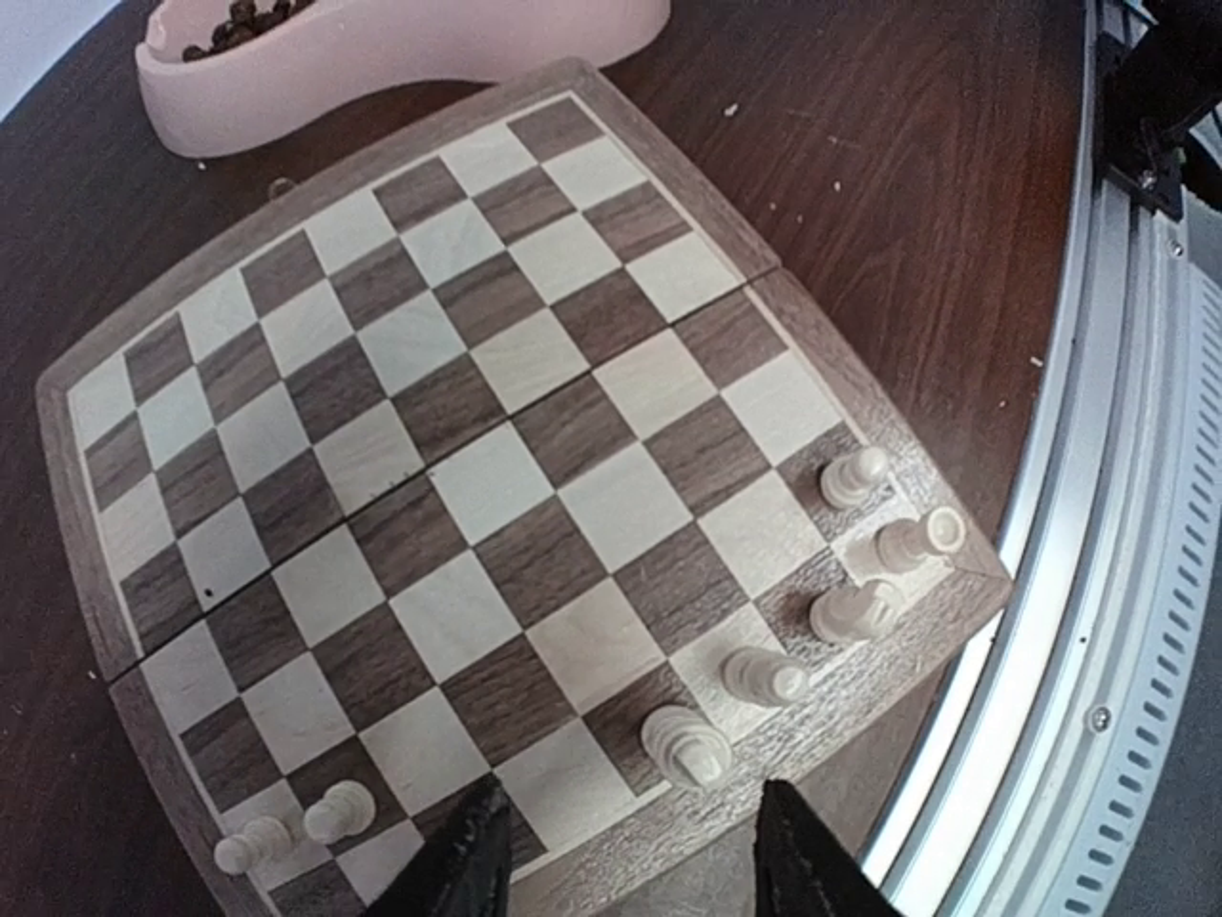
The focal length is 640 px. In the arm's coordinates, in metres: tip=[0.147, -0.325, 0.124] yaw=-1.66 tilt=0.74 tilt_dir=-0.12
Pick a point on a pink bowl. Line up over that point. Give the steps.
Pink bowl: pixel (226, 104)
Going straight down, the gripper lands at: (626, 754)
Offset right in the image ≈ -0.197 m
Offset up in the image ≈ 0.267 m
Image right, in the arm's axes = (cos(yaw), sin(yaw)) = (cos(-1.66), sin(-1.66)) = (-0.089, -0.996)
Image up, in the arm's axes = (-sin(yaw), cos(yaw)) = (0.996, -0.089)
Move = offset right × image right + offset up × image up = -0.197 × (-0.089, -0.996) + 0.267 × (0.996, -0.089) = (0.283, 0.172) m
New position = tip + move = (0.147, -0.325) + (0.283, 0.172) = (0.430, -0.153) m
Length of the move = √(0.283² + 0.172²) = 0.331 m
Lined up before the move (within 0.02 m)? 0.331 ≥ 0.02, so no
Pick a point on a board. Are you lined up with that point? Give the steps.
Board: pixel (434, 476)
Going straight down, the gripper lands at: (626, 754)
Offset right in the image ≈ -0.060 m
Offset up in the image ≈ 0.082 m
Image right, in the arm's axes = (cos(yaw), sin(yaw)) = (cos(-1.66), sin(-1.66)) = (-0.089, -0.996)
Image up, in the arm's axes = (-sin(yaw), cos(yaw)) = (0.996, -0.089)
Move = offset right × image right + offset up × image up = -0.060 × (-0.089, -0.996) + 0.082 × (0.996, -0.089) = (0.087, 0.052) m
New position = tip + move = (0.147, -0.325) + (0.087, 0.052) = (0.234, -0.273) m
Length of the move = √(0.087² + 0.052²) = 0.101 m
Lined up (within 0.02 m)? 0.101 ≥ 0.02, so no
